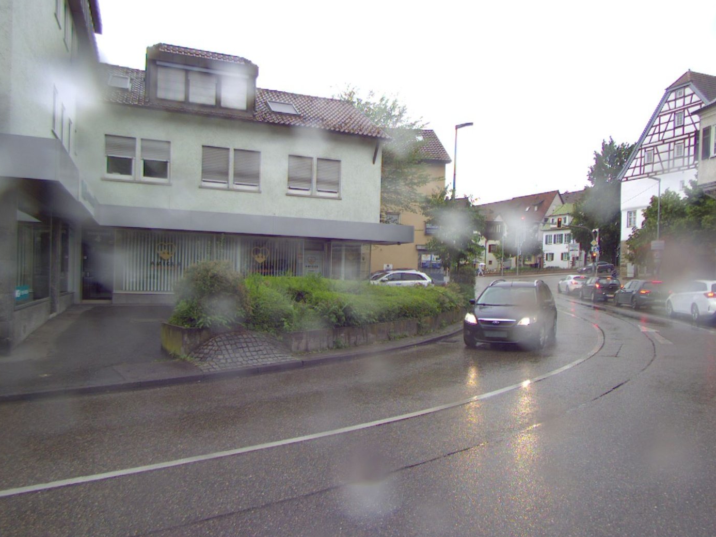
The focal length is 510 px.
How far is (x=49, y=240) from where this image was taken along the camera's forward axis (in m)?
13.3

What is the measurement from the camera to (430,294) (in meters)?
15.6

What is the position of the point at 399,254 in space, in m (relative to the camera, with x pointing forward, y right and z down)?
(34.41, 2.77, -0.88)

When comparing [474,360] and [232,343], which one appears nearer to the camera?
[232,343]

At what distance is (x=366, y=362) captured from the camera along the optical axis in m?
11.8

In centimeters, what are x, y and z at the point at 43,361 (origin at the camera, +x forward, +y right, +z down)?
(802, -515, 146)

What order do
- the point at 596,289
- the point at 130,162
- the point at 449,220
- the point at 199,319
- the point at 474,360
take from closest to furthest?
the point at 199,319
the point at 474,360
the point at 130,162
the point at 449,220
the point at 596,289

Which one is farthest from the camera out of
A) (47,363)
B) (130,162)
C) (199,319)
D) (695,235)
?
(695,235)

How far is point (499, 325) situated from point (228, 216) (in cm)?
1040

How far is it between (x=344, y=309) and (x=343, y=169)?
10404mm

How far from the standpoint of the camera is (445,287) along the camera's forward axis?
55.2ft

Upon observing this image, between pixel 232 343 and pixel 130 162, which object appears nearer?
pixel 232 343

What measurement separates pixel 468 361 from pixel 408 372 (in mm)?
2130

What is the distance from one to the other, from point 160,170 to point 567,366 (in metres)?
17.9

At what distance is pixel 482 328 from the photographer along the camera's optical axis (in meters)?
12.1

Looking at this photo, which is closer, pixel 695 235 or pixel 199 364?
pixel 199 364

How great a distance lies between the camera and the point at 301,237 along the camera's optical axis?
1995 cm

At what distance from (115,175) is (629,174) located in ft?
174

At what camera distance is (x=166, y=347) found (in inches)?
367

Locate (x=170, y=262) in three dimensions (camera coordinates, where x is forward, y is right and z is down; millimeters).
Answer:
(18074, -6807, -203)

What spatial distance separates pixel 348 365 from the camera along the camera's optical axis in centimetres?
1128

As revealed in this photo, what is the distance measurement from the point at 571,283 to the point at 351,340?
31249 millimetres

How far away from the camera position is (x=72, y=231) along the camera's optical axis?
54.3 ft
